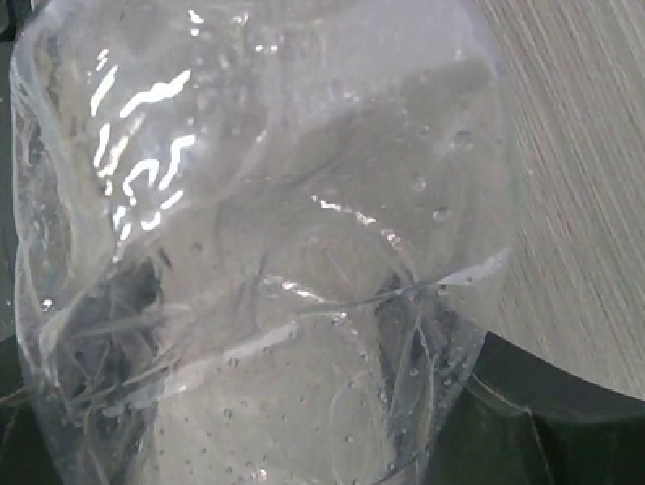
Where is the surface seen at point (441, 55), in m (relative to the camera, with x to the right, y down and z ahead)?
(0.065, -0.103, 0.348)

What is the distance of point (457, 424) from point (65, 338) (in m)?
0.058

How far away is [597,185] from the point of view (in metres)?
0.334

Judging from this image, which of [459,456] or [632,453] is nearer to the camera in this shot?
[632,453]

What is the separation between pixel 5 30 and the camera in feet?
1.205

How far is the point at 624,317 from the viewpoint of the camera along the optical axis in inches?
12.78

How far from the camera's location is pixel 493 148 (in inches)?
13.54

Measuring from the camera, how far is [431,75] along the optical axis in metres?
0.348

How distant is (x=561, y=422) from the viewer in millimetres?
55

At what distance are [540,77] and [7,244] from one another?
1.027ft

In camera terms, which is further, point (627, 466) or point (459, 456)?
point (459, 456)

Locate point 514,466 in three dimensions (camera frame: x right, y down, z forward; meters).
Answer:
(0.019, 0.022, 0.064)

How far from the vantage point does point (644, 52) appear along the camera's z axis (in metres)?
0.341

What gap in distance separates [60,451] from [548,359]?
0.283 m

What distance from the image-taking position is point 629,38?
13.50 inches

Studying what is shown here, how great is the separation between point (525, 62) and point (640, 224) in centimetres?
10.3

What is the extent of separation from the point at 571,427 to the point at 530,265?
292 millimetres

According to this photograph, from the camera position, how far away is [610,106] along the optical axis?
13.34 inches

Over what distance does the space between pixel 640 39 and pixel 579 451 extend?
0.351m

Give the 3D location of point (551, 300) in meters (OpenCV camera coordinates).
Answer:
(0.114, 0.029, 0.328)
